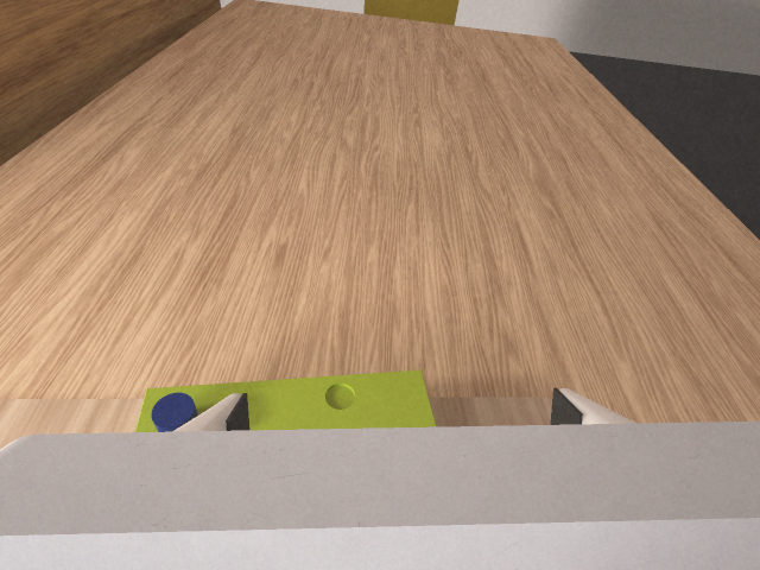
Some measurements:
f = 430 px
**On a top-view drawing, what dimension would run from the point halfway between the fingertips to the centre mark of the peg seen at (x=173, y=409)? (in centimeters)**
~13 cm

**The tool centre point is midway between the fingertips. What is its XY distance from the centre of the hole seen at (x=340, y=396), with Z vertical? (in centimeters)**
~9 cm

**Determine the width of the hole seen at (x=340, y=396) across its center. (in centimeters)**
~2 cm

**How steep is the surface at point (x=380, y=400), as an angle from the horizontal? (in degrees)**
~0 deg

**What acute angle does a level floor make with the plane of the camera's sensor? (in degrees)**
~47 deg

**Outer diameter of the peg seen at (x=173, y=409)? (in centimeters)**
~2 cm

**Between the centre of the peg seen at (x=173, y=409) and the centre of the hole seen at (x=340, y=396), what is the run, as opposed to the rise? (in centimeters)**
~10 cm

